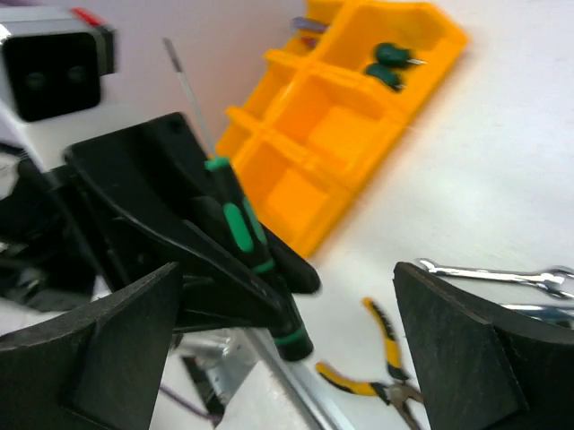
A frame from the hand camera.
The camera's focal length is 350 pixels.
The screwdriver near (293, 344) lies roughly 29 millimetres from the fingertips.
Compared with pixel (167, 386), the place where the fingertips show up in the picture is higher.
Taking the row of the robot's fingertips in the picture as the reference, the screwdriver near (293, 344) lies below it.
